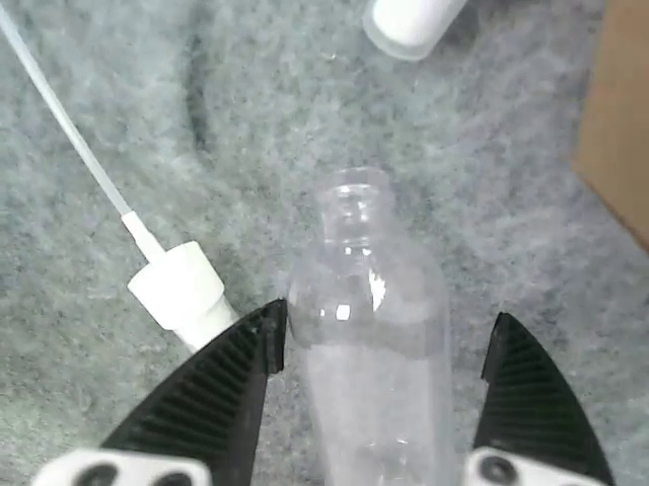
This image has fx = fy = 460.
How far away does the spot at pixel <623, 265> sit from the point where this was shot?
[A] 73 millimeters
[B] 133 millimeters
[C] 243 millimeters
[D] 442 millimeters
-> B
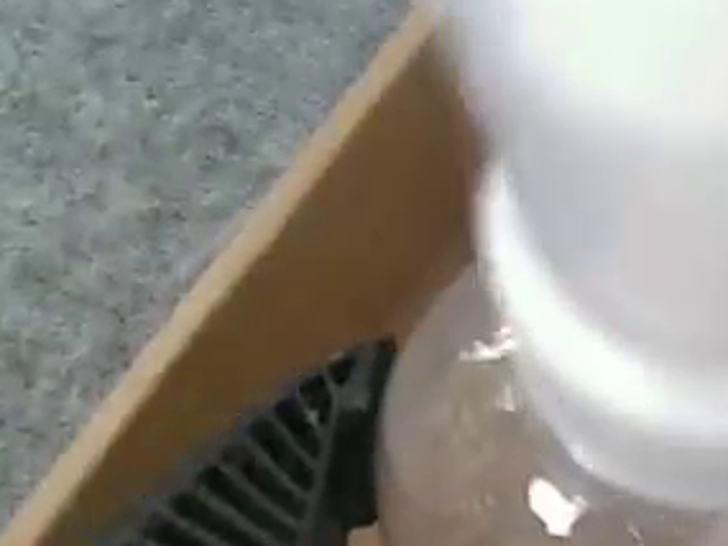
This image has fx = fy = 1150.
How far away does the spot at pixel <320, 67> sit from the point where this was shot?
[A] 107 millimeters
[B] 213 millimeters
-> B
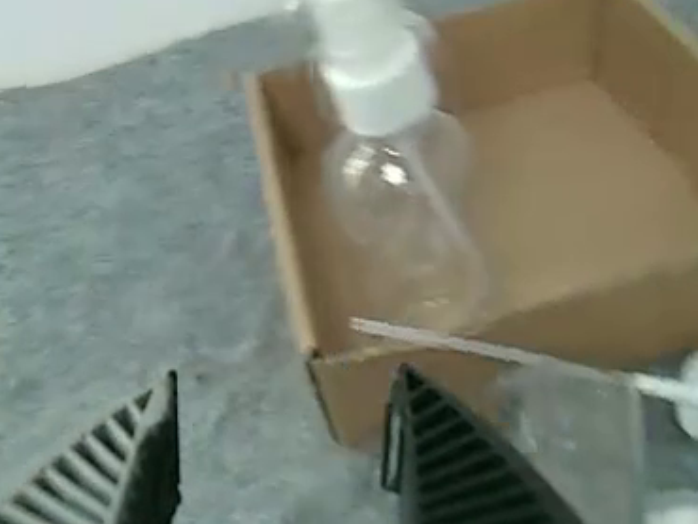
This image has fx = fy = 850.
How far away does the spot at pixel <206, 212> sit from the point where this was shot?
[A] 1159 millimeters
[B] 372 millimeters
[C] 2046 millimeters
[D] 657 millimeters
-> B
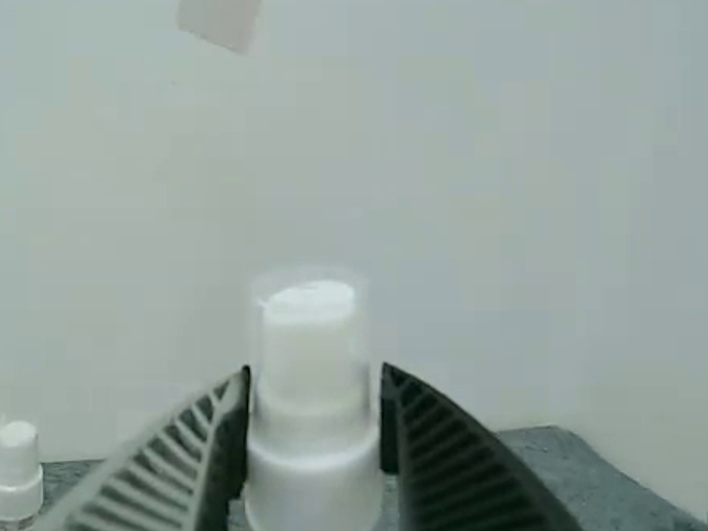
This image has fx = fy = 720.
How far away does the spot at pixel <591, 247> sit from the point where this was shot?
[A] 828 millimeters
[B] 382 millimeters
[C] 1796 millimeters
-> A
